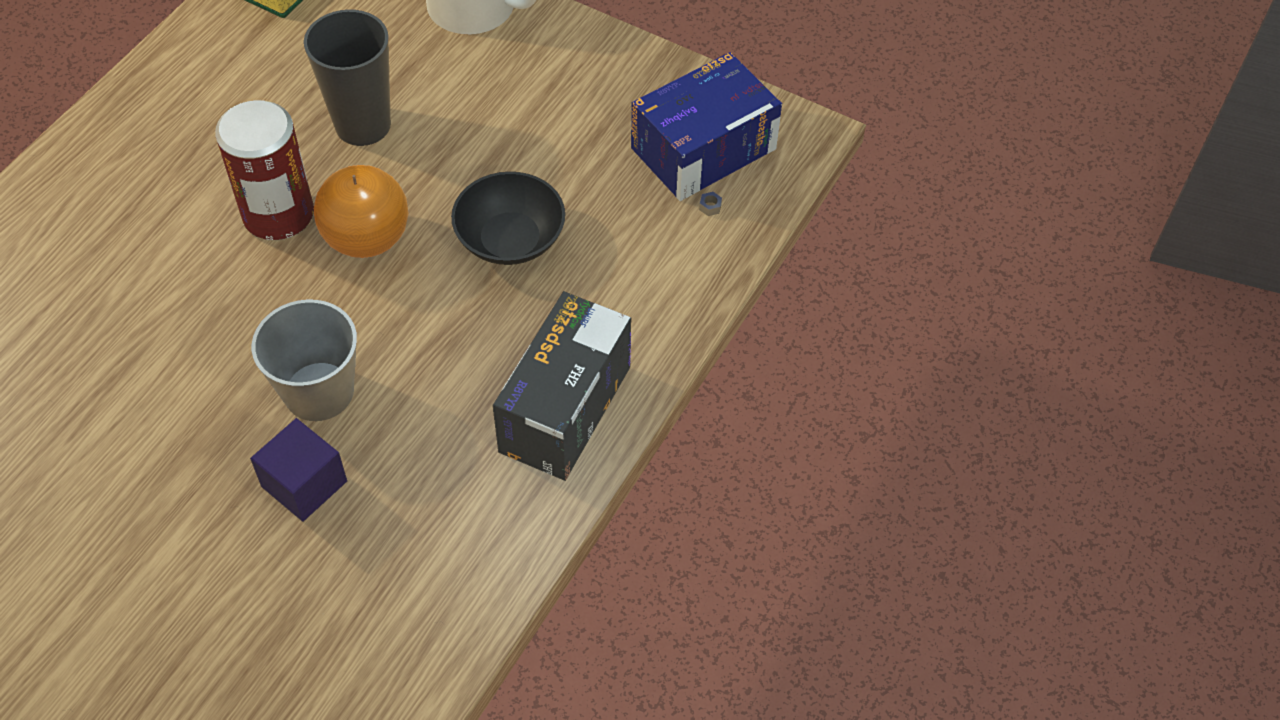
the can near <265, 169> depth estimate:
132 cm
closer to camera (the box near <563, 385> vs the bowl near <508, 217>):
The box
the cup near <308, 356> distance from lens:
132 cm
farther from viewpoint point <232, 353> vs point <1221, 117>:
Point <1221, 117>
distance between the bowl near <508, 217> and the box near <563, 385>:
25 cm
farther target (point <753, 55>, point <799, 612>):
Point <753, 55>
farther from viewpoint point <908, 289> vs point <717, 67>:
Point <908, 289>
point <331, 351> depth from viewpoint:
131 cm
